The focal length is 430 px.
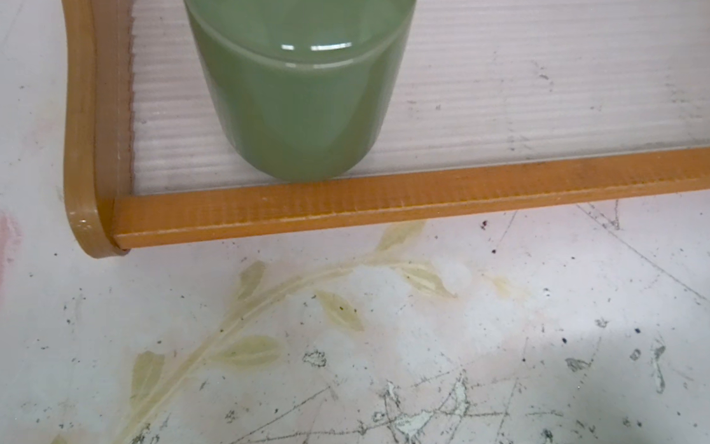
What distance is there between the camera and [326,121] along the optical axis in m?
0.152

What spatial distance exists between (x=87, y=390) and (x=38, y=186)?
9.2 cm

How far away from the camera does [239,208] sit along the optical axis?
180mm

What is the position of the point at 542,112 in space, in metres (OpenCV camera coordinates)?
(0.103, -0.055, 0.244)

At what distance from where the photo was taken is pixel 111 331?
180mm

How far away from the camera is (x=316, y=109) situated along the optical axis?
0.477ft

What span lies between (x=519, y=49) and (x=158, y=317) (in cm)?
23.3

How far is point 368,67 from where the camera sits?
13.6 cm

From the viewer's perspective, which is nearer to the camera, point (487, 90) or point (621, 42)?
point (487, 90)

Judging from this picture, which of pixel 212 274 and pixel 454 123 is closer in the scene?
pixel 212 274

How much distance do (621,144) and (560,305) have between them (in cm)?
9.8

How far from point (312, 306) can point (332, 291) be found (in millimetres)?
12

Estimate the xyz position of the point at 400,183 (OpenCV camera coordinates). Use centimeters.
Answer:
(2.0, -1.5, 19.5)

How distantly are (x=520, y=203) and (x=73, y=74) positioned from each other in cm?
19.4

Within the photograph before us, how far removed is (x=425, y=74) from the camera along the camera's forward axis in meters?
0.243

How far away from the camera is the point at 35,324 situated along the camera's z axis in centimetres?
17.7

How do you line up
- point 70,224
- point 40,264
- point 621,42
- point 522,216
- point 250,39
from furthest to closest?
1. point 621,42
2. point 522,216
3. point 40,264
4. point 70,224
5. point 250,39

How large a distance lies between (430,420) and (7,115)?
23.8 centimetres

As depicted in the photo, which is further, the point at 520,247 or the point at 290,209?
the point at 520,247

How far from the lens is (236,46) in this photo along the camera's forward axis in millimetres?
128

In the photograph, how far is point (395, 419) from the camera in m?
0.179

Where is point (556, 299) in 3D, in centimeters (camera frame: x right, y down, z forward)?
(9.9, 3.6, 20.7)

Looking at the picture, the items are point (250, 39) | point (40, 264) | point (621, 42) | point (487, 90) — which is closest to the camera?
point (250, 39)
